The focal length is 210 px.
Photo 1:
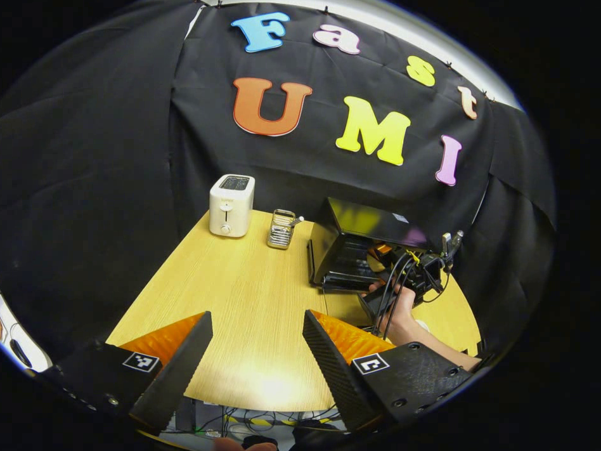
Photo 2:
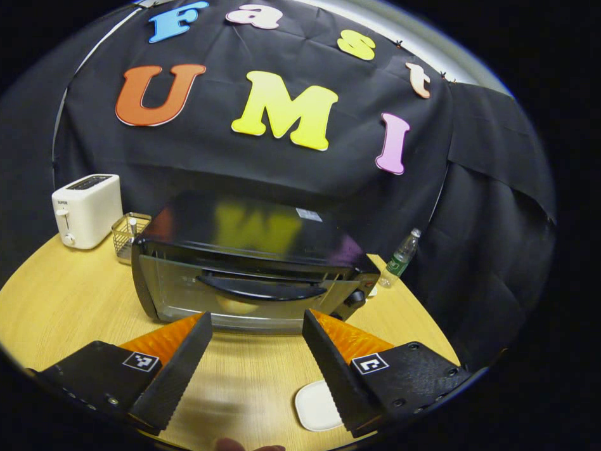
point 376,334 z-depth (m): 0.35
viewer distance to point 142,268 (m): 0.17
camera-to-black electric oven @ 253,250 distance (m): 0.21
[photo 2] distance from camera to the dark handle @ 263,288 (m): 0.20
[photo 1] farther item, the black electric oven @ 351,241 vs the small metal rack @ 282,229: small metal rack
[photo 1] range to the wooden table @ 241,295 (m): 0.41
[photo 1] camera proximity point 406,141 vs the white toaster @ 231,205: white toaster @ 231,205
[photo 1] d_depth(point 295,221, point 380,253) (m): 0.17
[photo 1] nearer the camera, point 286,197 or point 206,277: point 206,277
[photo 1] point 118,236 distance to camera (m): 0.53
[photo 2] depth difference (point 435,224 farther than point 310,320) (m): 0.71
